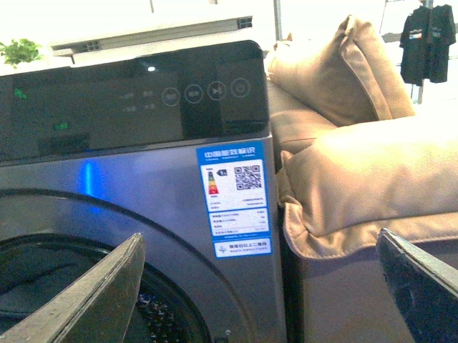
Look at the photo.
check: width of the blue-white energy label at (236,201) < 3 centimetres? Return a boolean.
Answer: False
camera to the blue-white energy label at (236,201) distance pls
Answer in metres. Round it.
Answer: Around 0.31 metres.
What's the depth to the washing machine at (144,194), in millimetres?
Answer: Depth: 310 millimetres.
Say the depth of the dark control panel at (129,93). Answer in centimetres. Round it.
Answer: Roughly 27 centimetres.
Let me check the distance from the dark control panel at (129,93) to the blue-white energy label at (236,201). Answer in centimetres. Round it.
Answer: approx 15 centimetres
